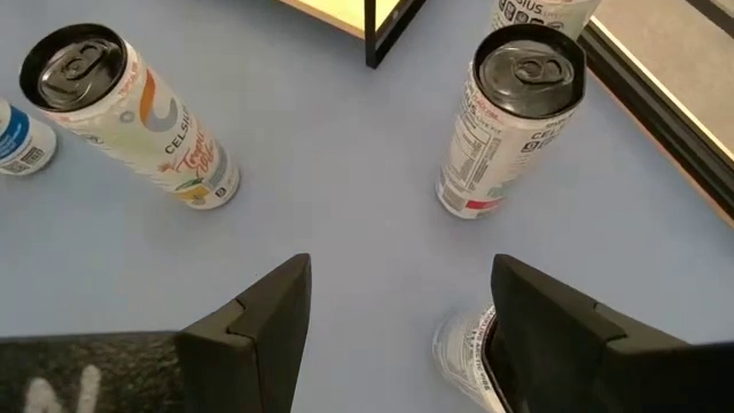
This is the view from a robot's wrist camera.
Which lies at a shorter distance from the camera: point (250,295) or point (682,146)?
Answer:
Of point (250,295) and point (682,146), the one in front from the camera's view is point (250,295).
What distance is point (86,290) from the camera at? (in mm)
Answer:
From the viewpoint of this photo, point (86,290) is 305 mm away.
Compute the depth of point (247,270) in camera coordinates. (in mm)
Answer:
From the viewpoint of this photo, point (247,270) is 307 mm away.
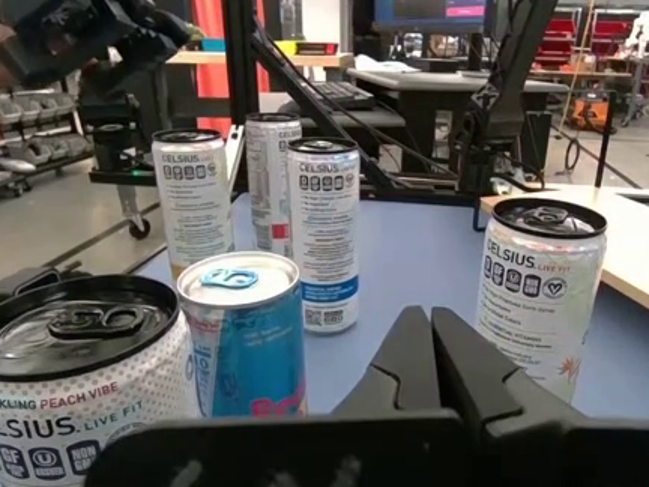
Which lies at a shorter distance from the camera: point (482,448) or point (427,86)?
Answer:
Of point (482,448) and point (427,86), the one in front from the camera's view is point (482,448).
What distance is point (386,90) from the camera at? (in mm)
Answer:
From the viewpoint of this photo, point (386,90) is 1474 mm away.
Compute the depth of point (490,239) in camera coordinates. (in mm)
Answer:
From the viewpoint of this photo, point (490,239) is 235 mm away.
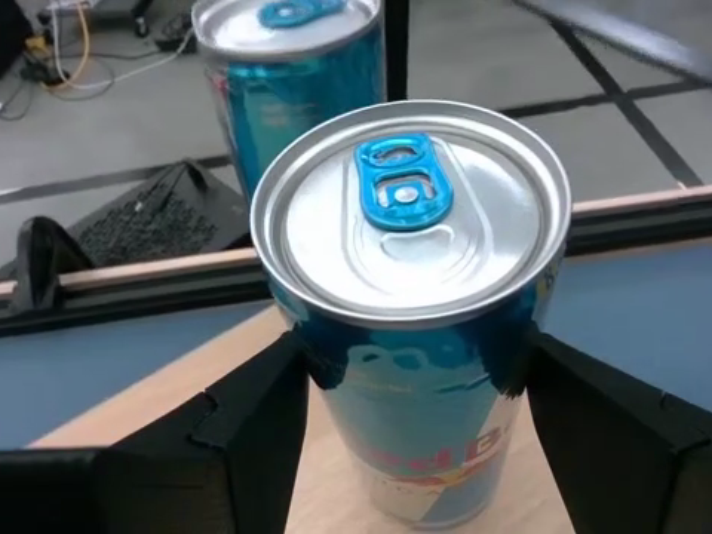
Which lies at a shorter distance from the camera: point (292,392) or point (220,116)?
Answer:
Of point (292,392) and point (220,116), the one in front from the camera's view is point (292,392).
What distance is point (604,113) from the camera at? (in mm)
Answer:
From the viewpoint of this photo, point (604,113) is 1814 mm away.
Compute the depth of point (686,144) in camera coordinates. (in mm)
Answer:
From the viewpoint of this photo, point (686,144) is 1655 mm away.
